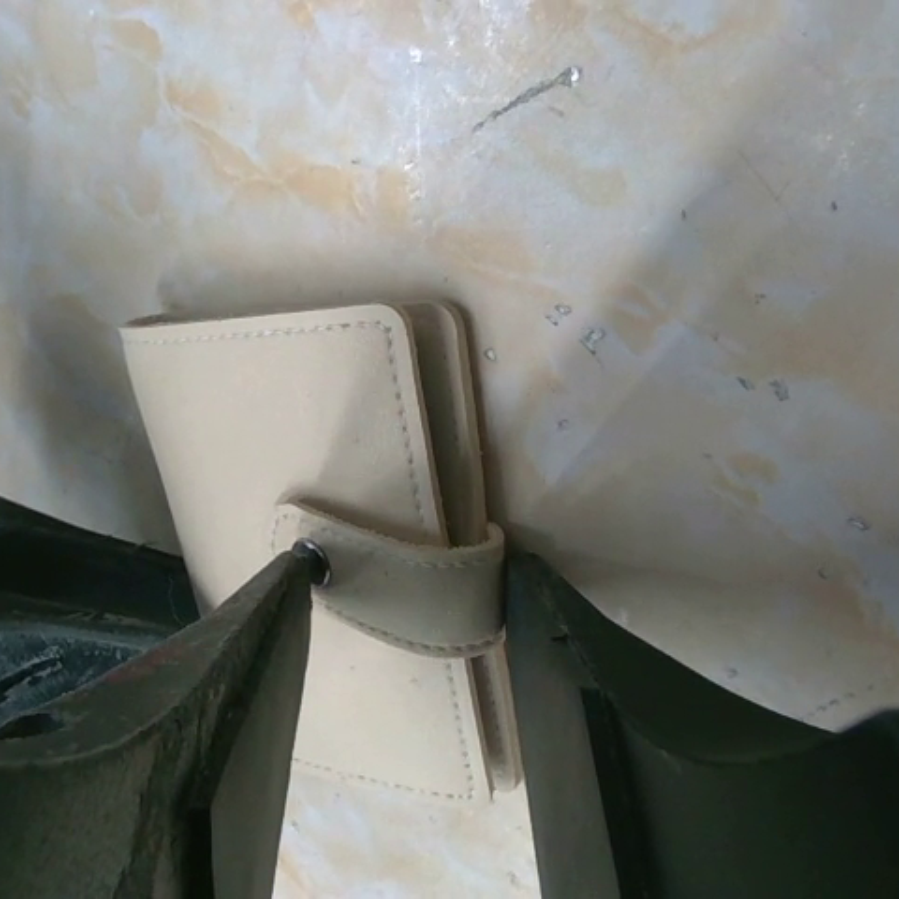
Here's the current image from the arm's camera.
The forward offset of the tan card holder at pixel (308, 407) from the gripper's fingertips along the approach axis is 21 mm.
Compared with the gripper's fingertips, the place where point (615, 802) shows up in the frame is lower.
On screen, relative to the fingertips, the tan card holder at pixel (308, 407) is higher.
